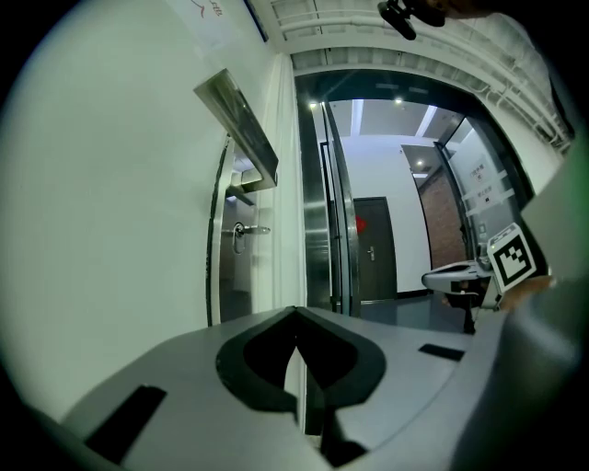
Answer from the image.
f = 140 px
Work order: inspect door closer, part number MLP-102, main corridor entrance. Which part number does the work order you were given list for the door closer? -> The work order lists part number MLP-102.
Of the handle @ (x=241, y=123) and the surface at (x=207, y=158), which lies nearer to the camera? -> the handle @ (x=241, y=123)
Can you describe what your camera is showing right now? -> I see a fisheye view past a gripper's jaws of a pale wall, a metal door handle and lock, and an open doorway leading to a hallway with another door.
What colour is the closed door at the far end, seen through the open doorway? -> The closed door is dark grey.
Depth ordering question: the surface at (x=367, y=258) in front of the surface at (x=202, y=274) relative to the camera? -> no
